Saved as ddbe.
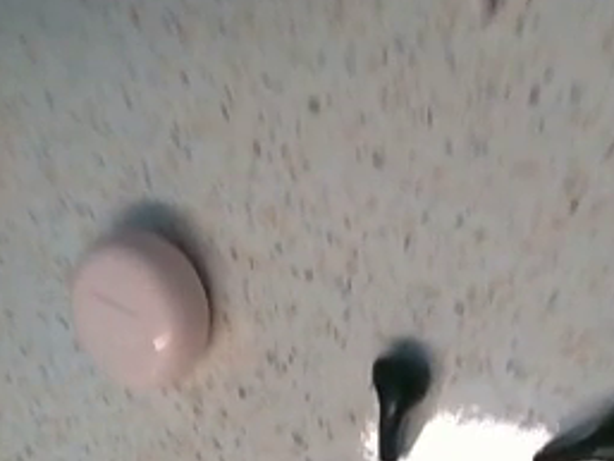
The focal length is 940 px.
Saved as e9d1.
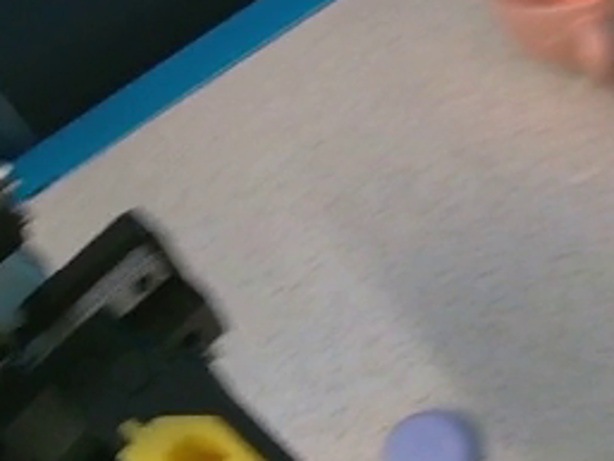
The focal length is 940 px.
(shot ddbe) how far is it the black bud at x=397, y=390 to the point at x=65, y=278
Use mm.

about 136 millimeters

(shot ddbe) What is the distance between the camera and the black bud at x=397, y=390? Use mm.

about 244 millimeters

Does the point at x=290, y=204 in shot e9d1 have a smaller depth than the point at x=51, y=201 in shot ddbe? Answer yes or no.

no

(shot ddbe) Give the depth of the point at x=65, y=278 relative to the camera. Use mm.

about 325 millimeters

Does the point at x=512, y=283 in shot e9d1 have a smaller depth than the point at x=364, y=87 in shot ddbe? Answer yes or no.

no

